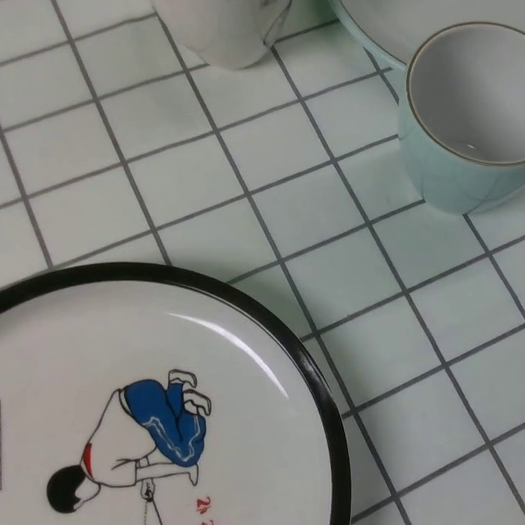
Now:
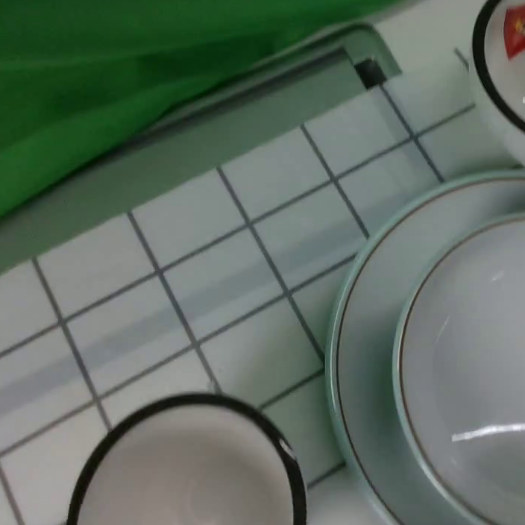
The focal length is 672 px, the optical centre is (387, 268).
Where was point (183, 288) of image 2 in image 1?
out of view
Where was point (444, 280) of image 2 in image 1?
out of view
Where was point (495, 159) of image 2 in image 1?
out of view
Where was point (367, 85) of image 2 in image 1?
out of view
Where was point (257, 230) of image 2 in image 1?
out of view
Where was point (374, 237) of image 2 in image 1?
out of view
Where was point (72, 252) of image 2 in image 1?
out of view
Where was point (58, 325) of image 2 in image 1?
out of view
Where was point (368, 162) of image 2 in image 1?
out of view
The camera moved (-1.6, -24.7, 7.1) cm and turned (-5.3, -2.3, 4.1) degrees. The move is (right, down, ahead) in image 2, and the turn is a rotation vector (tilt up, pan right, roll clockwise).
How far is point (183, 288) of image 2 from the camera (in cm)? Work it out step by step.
Match in image 1: out of view, so can't triangulate
Depth by eye ≈ 30.8 cm
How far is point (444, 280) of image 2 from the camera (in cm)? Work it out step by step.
Match in image 1: out of view, so can't triangulate
Depth by eye ≈ 28.4 cm
